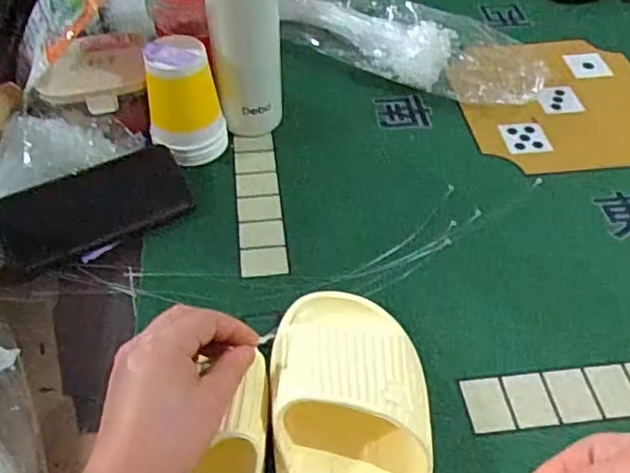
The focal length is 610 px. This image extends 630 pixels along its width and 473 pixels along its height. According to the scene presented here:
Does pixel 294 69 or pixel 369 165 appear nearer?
pixel 369 165

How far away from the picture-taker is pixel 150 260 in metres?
0.503

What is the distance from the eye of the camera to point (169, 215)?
1.749 ft

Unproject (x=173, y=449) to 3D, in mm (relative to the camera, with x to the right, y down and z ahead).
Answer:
(-77, 115, 327)

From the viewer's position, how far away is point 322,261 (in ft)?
1.688

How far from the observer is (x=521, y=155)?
0.601m

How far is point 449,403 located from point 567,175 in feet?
0.898

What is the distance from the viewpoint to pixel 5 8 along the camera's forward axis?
2.033ft

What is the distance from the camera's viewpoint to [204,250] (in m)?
0.509

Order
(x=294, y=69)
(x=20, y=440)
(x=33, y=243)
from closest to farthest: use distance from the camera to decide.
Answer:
1. (x=20, y=440)
2. (x=33, y=243)
3. (x=294, y=69)

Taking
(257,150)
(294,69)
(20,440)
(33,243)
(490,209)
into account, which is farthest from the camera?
(294,69)

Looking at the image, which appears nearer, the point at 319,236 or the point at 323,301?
the point at 323,301

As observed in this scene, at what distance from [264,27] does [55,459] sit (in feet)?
1.264

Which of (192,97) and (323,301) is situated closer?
(323,301)

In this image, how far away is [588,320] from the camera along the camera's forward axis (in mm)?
474

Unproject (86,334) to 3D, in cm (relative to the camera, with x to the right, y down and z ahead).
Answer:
(-17.6, 7.5, 46.5)

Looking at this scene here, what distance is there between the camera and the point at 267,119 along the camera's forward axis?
0.608 m

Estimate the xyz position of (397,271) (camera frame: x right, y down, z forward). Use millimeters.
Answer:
(69, 29, 508)

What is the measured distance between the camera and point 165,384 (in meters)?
0.334

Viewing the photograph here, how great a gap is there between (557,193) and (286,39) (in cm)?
34.9

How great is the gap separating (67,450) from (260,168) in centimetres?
29.9

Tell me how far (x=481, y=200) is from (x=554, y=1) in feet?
1.308
